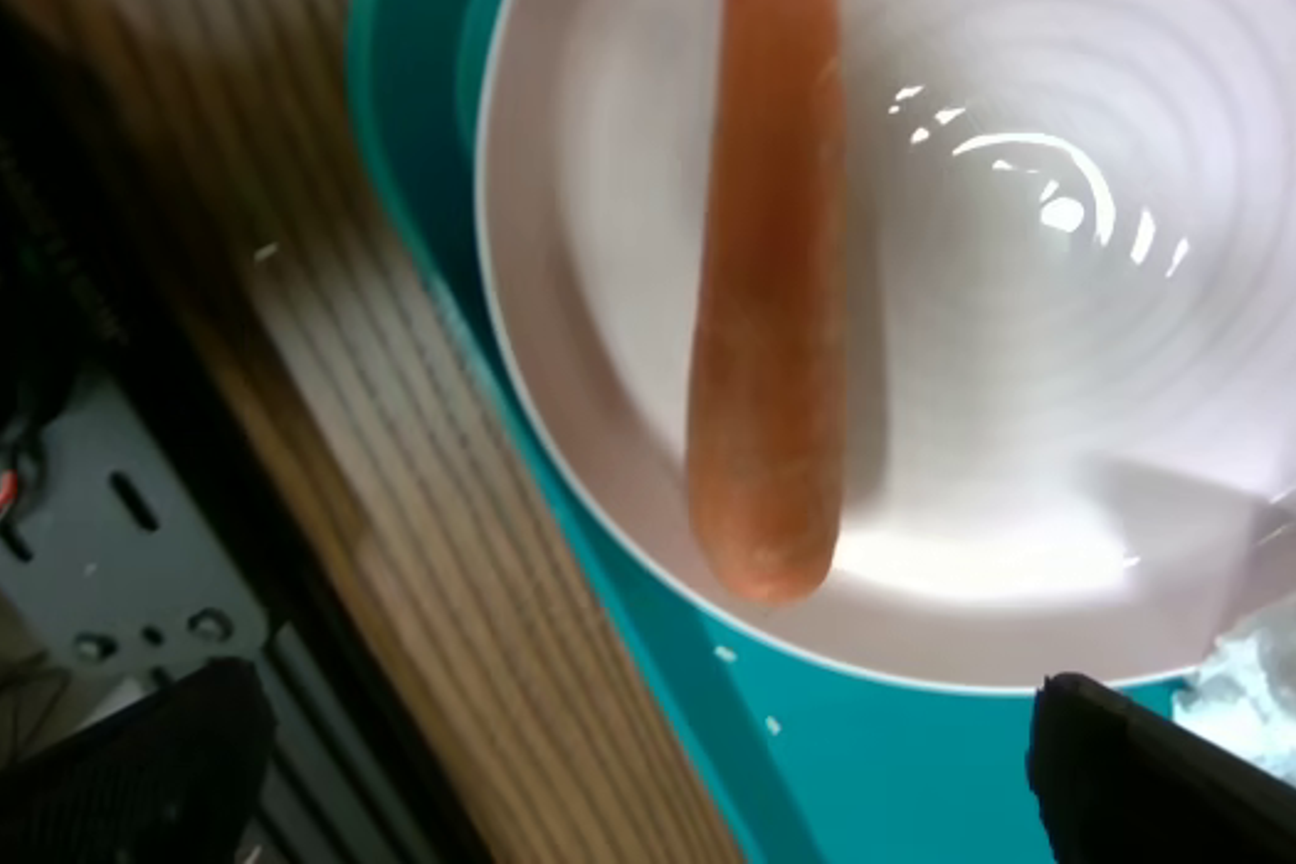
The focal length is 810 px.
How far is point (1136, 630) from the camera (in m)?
0.159
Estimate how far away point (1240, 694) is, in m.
0.156
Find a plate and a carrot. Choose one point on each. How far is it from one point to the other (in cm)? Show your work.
Plate: at (1146, 164), depth ≈ 13.7 cm
Carrot: at (766, 398), depth ≈ 13.5 cm
Offset in the image plane ≈ 7.8 cm
Depth offset = 13.7 − 13.5 = 0.2 cm
Distance = √(offset in the image plane² + depth offset²) = √(7.8² + 0.2²) = 7.8 cm
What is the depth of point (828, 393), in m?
0.138
